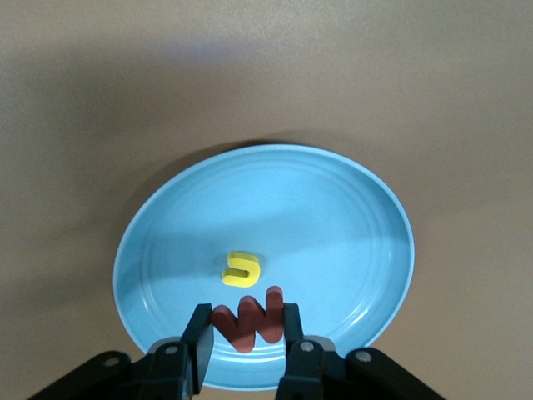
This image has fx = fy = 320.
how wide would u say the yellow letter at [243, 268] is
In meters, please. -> In reality, the yellow letter at [243, 268] is 0.023 meters wide.
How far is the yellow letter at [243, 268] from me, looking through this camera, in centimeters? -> The yellow letter at [243, 268] sits 21.9 centimeters from the camera.
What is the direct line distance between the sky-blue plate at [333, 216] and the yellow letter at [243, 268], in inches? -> The distance from the sky-blue plate at [333, 216] to the yellow letter at [243, 268] is 2.8 inches.
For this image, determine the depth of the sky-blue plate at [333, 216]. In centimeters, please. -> The camera is separated from the sky-blue plate at [333, 216] by 21.7 centimeters.
